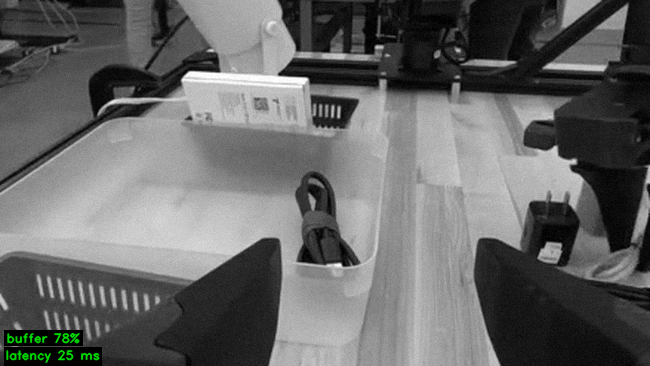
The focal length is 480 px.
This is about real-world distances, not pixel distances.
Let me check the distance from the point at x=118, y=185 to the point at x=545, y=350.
0.430 metres
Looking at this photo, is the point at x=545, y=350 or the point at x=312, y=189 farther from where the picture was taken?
The point at x=312, y=189
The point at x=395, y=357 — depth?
0.281 metres
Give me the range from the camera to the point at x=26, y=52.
4.617 metres
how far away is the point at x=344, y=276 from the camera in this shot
0.256 metres
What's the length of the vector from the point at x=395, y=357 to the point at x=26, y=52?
5.385 metres
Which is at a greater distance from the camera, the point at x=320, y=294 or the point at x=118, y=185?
The point at x=118, y=185
